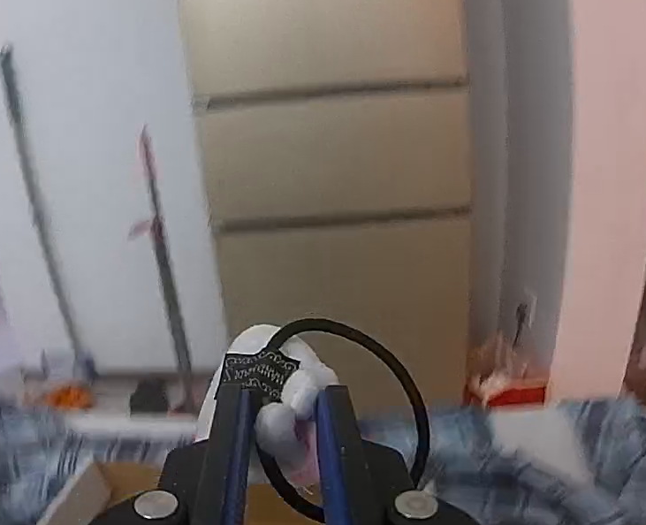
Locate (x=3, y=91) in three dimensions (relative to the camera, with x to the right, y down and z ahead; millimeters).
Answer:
(-992, -543, 1434)

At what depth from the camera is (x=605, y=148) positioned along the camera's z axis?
3.503ft

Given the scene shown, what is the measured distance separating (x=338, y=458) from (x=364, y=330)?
1.052 meters

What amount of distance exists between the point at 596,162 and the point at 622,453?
0.888 meters

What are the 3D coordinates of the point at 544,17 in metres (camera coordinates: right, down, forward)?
(0.528, -0.565, 1.102)

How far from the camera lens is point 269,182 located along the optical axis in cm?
103.1

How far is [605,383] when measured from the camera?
130.2cm

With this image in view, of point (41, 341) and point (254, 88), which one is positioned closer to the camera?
point (254, 88)

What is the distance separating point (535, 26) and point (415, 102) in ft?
1.614

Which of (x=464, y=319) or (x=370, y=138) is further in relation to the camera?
(x=464, y=319)

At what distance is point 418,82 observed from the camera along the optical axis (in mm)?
960

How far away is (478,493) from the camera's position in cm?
34.8

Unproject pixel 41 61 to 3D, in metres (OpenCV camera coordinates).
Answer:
(-0.843, -0.617, 1.411)

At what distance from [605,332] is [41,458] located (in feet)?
4.184

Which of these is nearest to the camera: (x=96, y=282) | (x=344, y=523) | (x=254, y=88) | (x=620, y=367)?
(x=344, y=523)

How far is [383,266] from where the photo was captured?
108.4 centimetres

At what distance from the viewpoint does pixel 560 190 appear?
116.6cm

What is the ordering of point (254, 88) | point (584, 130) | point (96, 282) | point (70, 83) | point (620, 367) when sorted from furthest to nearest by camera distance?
1. point (96, 282)
2. point (70, 83)
3. point (620, 367)
4. point (584, 130)
5. point (254, 88)

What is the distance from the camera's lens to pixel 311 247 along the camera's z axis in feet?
3.520

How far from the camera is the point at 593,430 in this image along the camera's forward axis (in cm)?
39.6

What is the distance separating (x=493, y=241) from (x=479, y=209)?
0.114 metres

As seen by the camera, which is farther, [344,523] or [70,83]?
[70,83]

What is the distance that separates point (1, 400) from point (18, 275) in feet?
4.739
